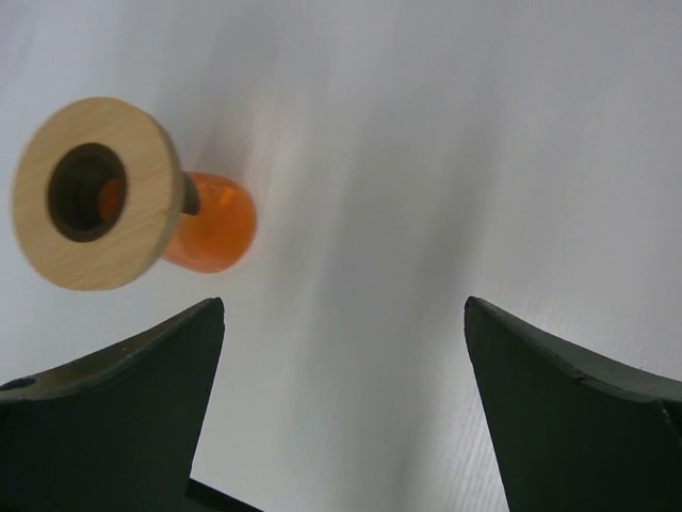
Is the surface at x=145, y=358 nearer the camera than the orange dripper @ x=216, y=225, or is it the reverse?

surface at x=145, y=358

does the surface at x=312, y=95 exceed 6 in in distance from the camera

yep

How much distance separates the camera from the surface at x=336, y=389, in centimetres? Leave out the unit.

34.9

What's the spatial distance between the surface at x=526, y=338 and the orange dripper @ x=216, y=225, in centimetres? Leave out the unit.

27.5

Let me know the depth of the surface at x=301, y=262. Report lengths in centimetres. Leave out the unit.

36.4

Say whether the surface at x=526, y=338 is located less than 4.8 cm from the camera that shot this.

nope

